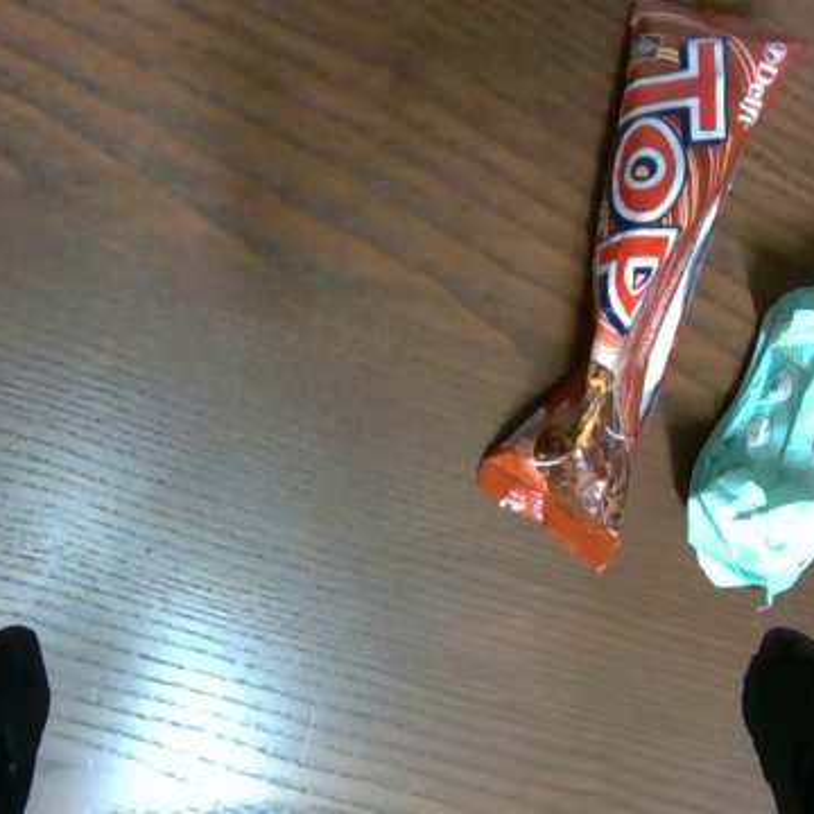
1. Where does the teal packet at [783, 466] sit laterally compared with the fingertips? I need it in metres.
About 0.129 m to the right, I think.
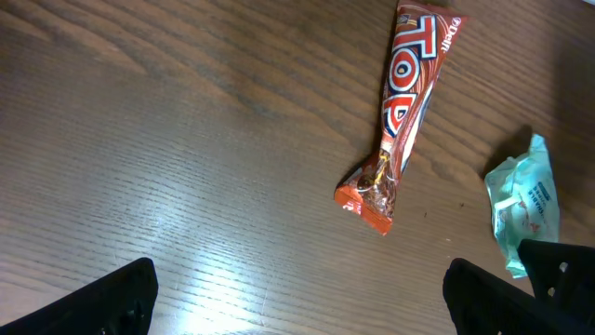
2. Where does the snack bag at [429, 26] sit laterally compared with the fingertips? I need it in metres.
About 0.092 m to the right, I think.
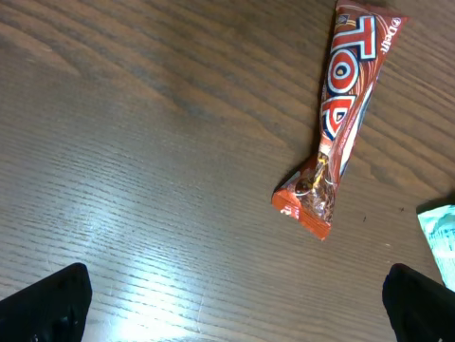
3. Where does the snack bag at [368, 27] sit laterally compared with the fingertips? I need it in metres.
About 0.092 m to the right, I think.
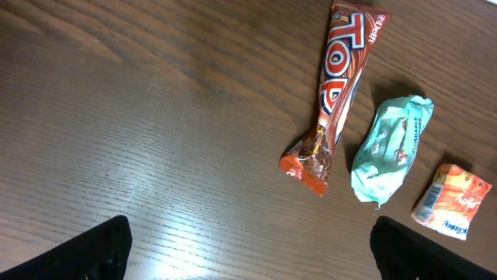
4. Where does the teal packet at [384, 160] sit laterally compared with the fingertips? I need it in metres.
About 0.130 m to the right, I think.
